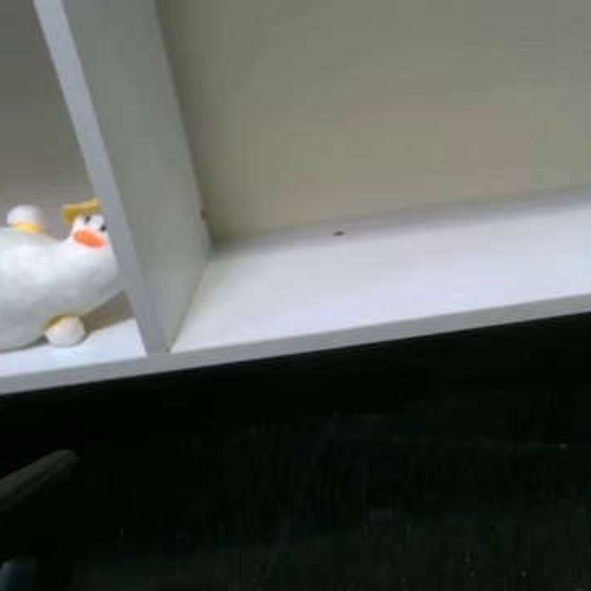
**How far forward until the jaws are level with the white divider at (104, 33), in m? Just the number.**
0.243

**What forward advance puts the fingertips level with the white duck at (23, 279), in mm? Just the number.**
206

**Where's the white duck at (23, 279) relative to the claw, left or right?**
left

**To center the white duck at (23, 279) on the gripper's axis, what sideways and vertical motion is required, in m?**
left: 0.192 and down: 0.064

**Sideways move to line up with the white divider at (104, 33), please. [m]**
left: 0.133

